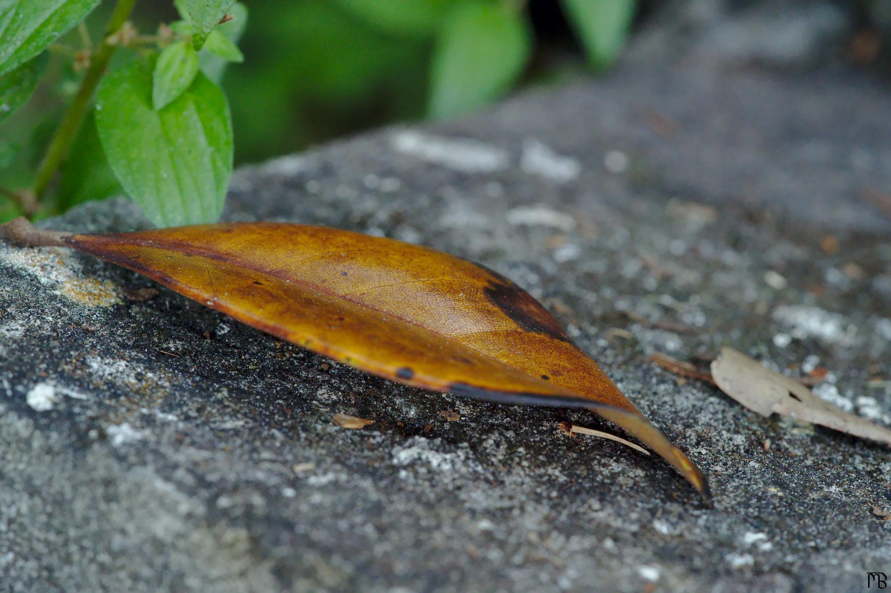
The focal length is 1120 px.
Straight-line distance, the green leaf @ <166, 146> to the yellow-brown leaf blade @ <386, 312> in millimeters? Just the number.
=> 45
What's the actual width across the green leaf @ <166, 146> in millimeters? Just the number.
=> 18
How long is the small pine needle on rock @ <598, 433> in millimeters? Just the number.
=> 12
